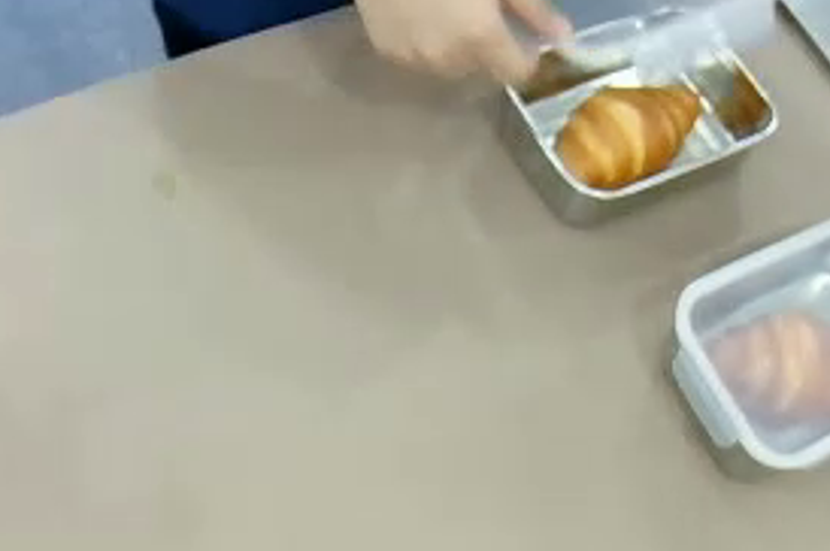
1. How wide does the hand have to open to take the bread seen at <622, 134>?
Roughly 0.069 m.
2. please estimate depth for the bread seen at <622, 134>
Its depth is about 0.716 m.
